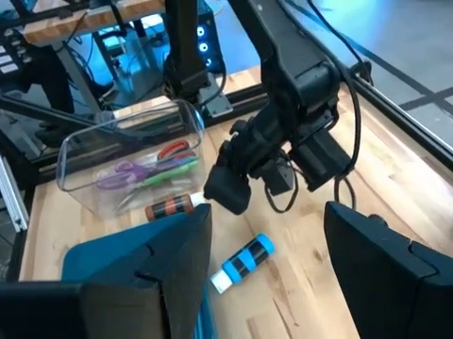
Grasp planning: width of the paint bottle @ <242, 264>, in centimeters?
Somewhere near 3.1 centimeters.
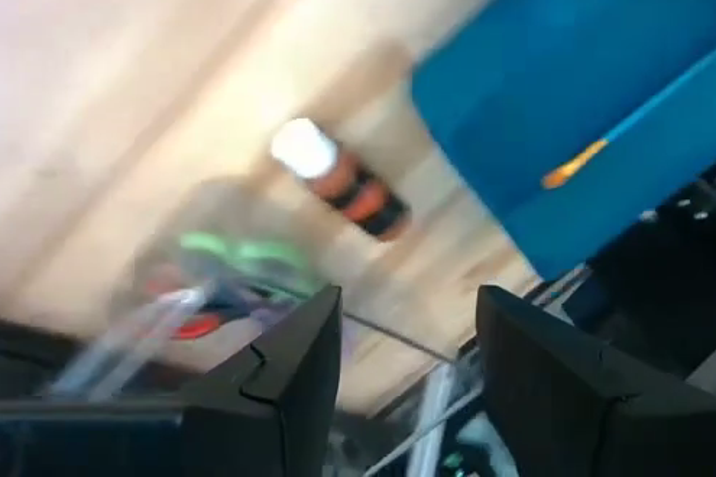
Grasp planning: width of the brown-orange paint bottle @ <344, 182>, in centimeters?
Somewhere near 3.0 centimeters.
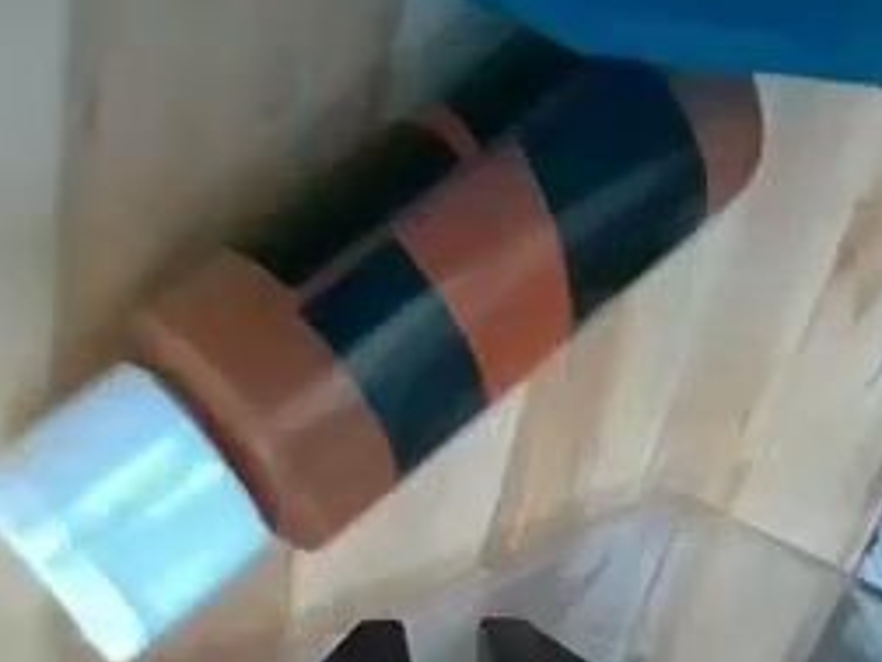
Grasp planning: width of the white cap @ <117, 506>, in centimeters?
Somewhere near 2.2 centimeters.
